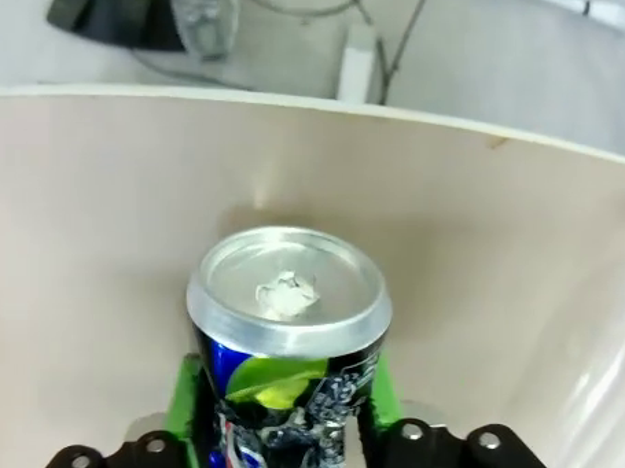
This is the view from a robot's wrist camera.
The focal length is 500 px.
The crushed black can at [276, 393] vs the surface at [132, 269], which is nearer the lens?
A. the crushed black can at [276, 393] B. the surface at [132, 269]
A
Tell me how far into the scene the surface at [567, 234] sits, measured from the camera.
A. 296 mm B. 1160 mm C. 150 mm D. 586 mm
C
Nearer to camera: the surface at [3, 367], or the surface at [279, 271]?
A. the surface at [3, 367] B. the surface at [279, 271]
B
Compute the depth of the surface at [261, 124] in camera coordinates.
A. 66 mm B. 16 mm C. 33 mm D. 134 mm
D
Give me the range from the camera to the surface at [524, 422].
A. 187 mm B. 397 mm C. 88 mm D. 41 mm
A
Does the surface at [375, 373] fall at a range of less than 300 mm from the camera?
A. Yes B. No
A
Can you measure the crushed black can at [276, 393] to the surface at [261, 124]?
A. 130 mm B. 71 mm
B
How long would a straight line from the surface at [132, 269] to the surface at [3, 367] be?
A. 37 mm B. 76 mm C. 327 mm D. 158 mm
B
